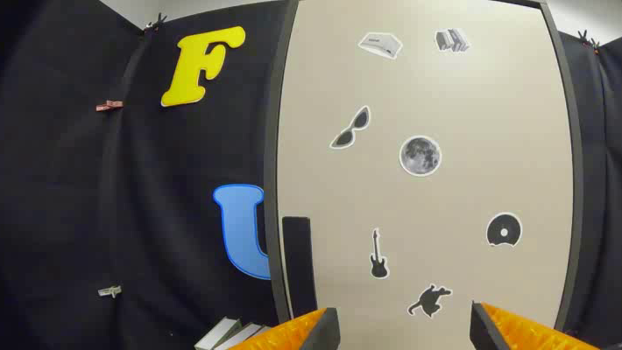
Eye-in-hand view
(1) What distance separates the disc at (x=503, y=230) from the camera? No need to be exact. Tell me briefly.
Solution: About 260 mm from the camera.
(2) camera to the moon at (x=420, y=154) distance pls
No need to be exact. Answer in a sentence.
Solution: I'd say 296 mm.
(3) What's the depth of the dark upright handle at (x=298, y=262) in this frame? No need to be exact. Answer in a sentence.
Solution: I'd estimate 328 mm.
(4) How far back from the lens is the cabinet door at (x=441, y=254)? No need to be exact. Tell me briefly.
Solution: Looks like 283 mm.
